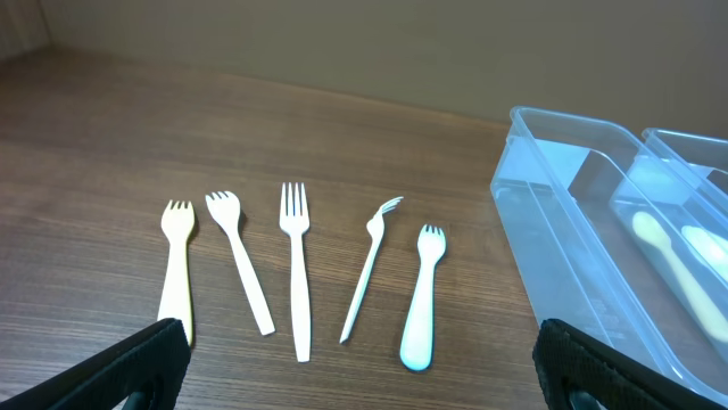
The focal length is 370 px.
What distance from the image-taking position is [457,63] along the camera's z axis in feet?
1.84

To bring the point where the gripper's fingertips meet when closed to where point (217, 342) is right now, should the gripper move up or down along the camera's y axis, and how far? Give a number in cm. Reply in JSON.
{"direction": "down", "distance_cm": 5.8}

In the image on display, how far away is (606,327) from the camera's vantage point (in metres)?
0.21

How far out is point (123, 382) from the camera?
7.1 centimetres

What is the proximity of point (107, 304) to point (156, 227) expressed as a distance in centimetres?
8.0

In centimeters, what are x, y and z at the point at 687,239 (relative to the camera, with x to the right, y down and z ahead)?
(30.6, 3.2, 34.6)

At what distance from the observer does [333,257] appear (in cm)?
32.2

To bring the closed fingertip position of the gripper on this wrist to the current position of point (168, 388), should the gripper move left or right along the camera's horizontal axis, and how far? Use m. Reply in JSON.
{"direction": "left", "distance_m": 0.046}

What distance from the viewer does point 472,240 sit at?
14.53 inches

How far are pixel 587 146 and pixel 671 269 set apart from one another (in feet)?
0.49

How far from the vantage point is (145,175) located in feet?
1.21

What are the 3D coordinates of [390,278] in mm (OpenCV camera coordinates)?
(22, 62, 315)

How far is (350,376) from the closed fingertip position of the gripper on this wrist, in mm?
169

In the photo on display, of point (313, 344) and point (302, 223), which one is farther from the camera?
point (302, 223)

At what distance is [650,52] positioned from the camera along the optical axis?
0.53m

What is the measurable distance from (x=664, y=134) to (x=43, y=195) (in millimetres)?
630

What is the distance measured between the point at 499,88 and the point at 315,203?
1.243 feet

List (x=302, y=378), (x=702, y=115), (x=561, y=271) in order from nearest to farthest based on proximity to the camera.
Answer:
1. (x=302, y=378)
2. (x=561, y=271)
3. (x=702, y=115)

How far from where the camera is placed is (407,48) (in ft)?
1.82

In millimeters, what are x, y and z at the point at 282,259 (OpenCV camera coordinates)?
(-69, 45, 313)

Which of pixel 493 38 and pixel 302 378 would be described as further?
pixel 493 38

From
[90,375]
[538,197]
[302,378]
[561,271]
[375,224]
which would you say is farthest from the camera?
[375,224]

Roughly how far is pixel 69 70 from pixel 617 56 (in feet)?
2.60

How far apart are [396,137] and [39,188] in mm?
395

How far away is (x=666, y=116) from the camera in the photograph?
58.3cm

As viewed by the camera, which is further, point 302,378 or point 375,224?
point 375,224

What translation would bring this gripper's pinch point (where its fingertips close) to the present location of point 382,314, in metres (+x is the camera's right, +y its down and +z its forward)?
(0.015, 0.050, 0.190)
